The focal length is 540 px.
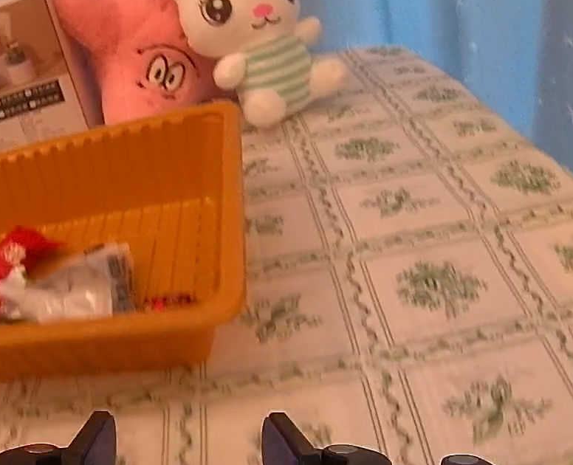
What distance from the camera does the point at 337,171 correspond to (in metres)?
0.432

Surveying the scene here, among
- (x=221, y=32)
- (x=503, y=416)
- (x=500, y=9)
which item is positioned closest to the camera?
(x=503, y=416)

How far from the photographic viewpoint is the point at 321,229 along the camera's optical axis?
1.219 feet

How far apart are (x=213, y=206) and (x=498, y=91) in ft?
1.843

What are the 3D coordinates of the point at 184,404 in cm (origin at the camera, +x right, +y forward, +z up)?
(-5.1, 26.8, -8.7)

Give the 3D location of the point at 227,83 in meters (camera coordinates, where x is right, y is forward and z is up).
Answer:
(-0.051, 0.491, 0.137)

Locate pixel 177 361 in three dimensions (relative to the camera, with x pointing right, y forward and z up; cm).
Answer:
(-5.7, 28.0, -6.8)

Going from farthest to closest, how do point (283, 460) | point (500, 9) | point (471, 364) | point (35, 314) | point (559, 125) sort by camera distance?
point (559, 125) → point (500, 9) → point (35, 314) → point (471, 364) → point (283, 460)

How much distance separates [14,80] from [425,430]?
18.72 inches

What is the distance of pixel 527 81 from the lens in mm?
761

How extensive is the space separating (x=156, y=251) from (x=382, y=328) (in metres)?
0.167

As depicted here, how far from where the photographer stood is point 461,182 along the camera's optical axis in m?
0.397

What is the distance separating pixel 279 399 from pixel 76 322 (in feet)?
0.346

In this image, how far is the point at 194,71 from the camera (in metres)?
0.525

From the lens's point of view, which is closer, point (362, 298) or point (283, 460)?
point (283, 460)

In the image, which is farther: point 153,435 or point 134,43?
point 134,43

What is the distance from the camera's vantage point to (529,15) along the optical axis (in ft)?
2.297

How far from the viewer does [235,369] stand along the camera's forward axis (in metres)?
0.284

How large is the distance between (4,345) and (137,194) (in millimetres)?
198

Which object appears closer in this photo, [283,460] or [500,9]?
[283,460]

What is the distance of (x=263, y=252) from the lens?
361 mm

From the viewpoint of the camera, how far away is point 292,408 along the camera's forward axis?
0.258 m

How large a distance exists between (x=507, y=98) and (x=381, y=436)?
0.687 metres
